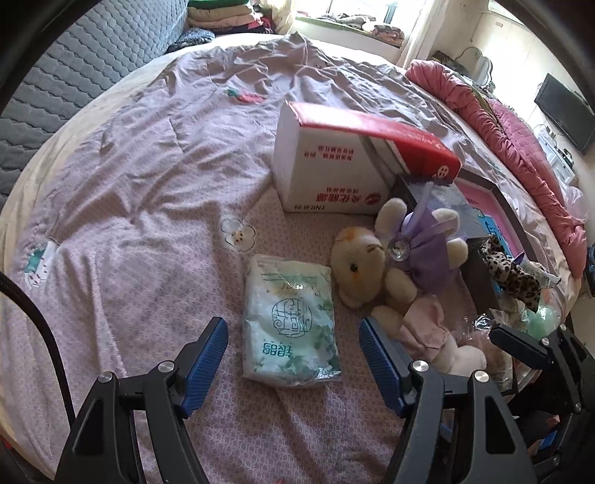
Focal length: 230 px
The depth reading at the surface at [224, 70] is 35.7 cm.
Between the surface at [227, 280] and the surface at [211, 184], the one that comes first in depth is the surface at [227, 280].
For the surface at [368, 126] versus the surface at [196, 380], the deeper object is the surface at [368, 126].
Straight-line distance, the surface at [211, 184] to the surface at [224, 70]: 39.9 cm.
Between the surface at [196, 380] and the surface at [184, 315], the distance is 6.6 cm.
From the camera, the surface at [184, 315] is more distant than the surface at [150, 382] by 6.8 cm.
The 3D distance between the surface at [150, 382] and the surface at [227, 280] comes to 9.2 cm.
